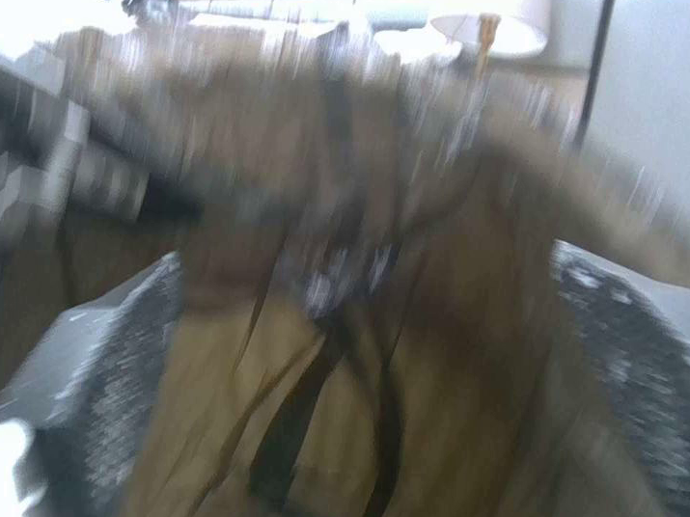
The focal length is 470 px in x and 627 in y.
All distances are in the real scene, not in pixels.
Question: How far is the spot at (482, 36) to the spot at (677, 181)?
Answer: My estimate is 50.8 centimeters.

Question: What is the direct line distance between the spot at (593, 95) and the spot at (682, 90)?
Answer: ~17.9 centimeters

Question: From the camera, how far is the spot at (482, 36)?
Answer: It's about 119.2 centimeters away.

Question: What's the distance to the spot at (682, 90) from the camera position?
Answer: It's 106.3 centimeters away.

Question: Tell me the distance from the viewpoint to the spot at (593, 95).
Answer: Maybe 117.3 centimeters.

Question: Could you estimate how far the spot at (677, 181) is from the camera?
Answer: It's about 106.7 centimeters away.

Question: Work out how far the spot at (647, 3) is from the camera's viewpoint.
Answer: 110.7 centimeters or so.

